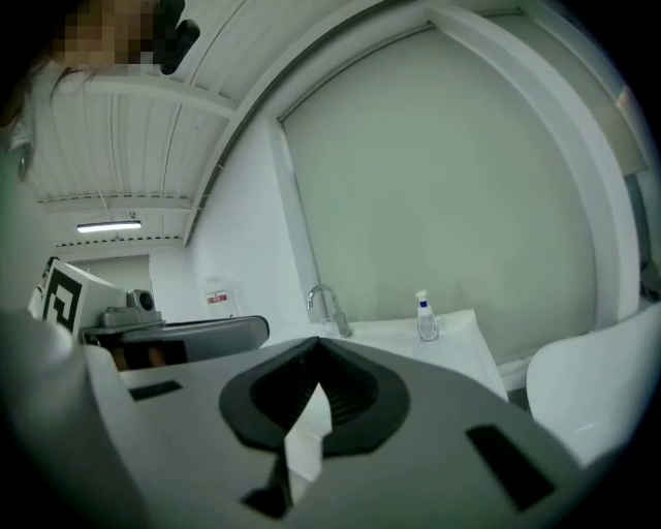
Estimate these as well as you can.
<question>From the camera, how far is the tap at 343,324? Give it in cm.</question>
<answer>around 59.5 cm</answer>
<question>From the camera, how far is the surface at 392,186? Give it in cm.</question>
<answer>around 64.2 cm</answer>
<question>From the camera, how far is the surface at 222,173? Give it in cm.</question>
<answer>around 146.4 cm</answer>
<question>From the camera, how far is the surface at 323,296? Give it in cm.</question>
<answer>around 92.8 cm</answer>
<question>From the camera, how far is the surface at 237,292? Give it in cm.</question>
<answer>around 138.1 cm</answer>
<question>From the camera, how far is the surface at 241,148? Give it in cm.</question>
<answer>around 116.8 cm</answer>
